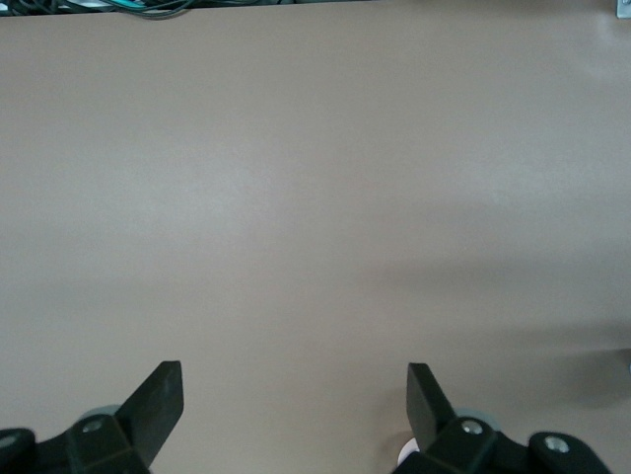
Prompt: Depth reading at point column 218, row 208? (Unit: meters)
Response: 0.539 metres

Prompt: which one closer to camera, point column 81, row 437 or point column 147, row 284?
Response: Point column 81, row 437

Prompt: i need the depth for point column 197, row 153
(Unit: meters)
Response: 0.533 metres

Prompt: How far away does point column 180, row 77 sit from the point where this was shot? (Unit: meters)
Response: 0.524 metres

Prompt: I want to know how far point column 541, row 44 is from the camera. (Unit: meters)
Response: 0.500 metres

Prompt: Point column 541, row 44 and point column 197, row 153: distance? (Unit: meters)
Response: 0.484 metres

